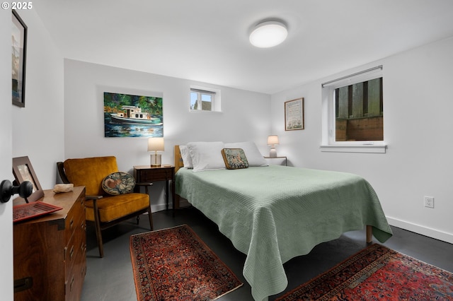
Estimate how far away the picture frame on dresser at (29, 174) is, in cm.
131.4
